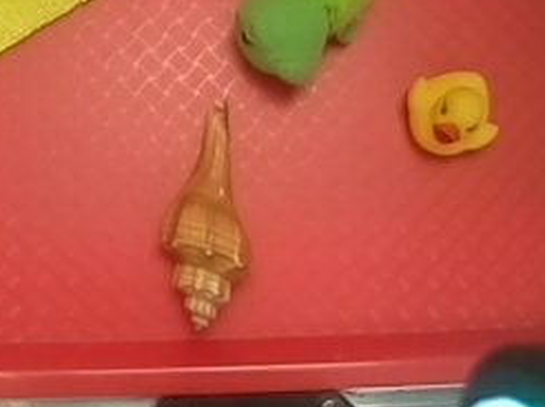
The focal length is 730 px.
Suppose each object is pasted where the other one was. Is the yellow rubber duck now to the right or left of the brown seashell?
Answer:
Left
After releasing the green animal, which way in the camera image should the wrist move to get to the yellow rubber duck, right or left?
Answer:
Right
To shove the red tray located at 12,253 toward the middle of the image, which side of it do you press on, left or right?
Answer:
Left
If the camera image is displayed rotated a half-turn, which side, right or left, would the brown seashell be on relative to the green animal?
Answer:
Right
